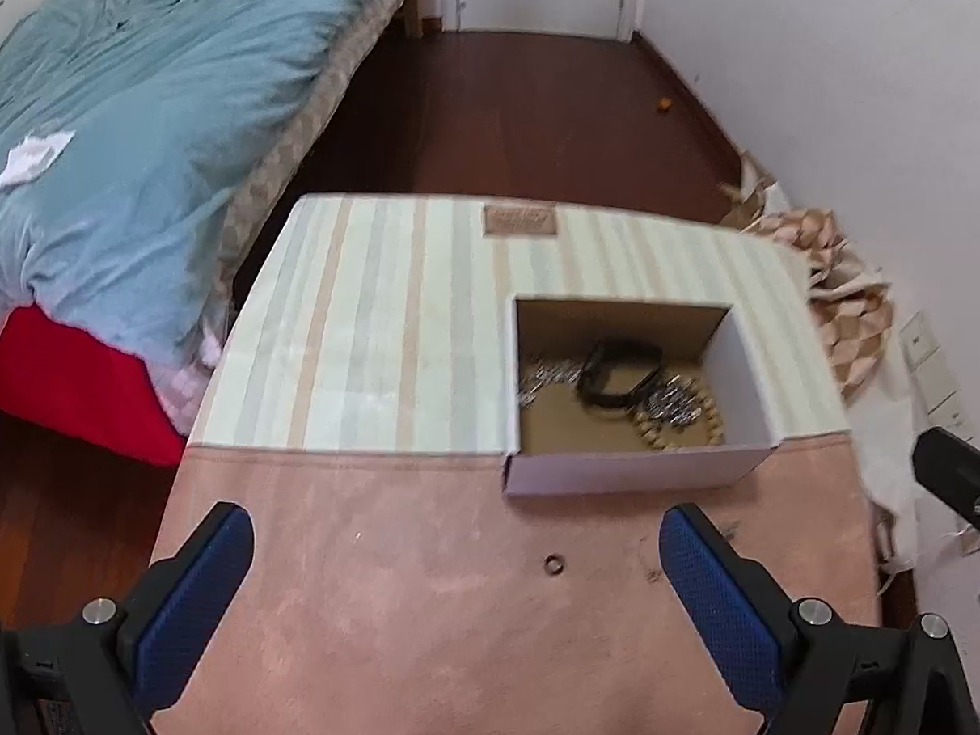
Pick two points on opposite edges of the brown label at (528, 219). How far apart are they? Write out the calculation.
Real size ≈ 7.6 cm
Endpoints: (483, 219), (556, 219)
Apparent size = 556 − 483 = 73 px
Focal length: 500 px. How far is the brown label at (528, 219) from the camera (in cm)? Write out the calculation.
Depth = focal length × real size ÷ apparent size = 500 × 7.6 ÷ 73 = 52.1 cm
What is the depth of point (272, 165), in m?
0.60
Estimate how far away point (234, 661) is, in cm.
26.2
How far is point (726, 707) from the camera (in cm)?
23.3
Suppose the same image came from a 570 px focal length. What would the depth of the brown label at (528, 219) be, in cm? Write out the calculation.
Depth = focal length × real size ÷ apparent size = 570 × 7.6 ÷ 73 = 59.3 cm
